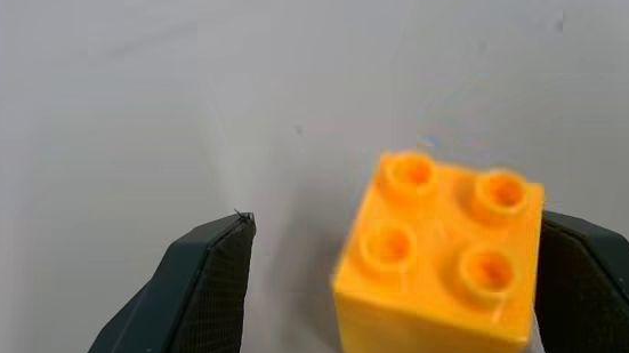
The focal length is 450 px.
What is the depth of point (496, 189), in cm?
8.0
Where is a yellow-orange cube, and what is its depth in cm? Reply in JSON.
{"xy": [436, 274], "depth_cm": 7.5}
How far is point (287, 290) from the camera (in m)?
0.11
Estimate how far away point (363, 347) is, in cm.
8.8
